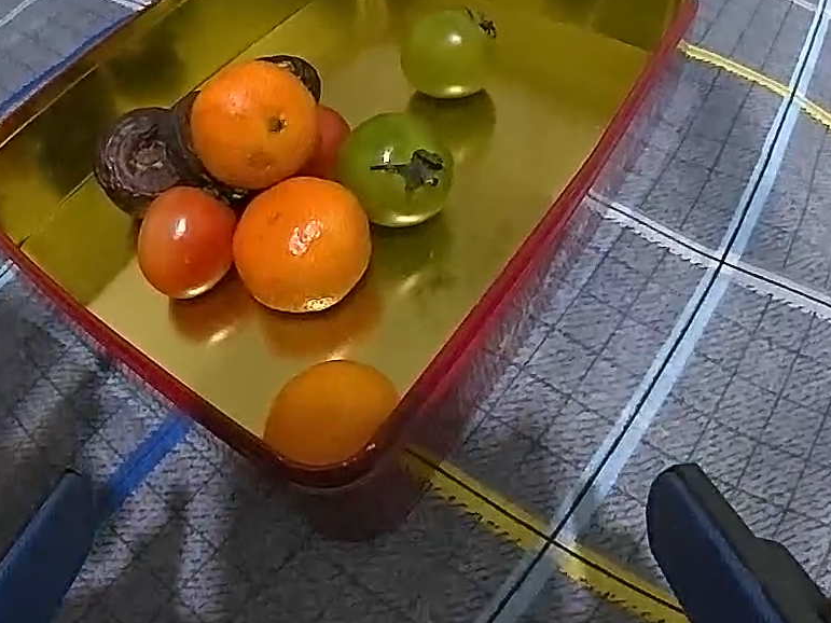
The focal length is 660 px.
<question>In which direction, left or right, would the gold tray seen at (587, 15) travel across the frame if it were brought toward the middle?</question>
<answer>left</answer>
<question>If this photo were mirrored left to right, would the part of the gold tray seen at (587, 15) end up on the right half?</question>
<answer>no</answer>
<question>To put a marker next to the smooth orange seen at (335, 404) on the side farthest from the red tomato seen at (187, 224), should it go on the left or right of the smooth orange seen at (335, 404) in the photo?</question>
<answer>right</answer>
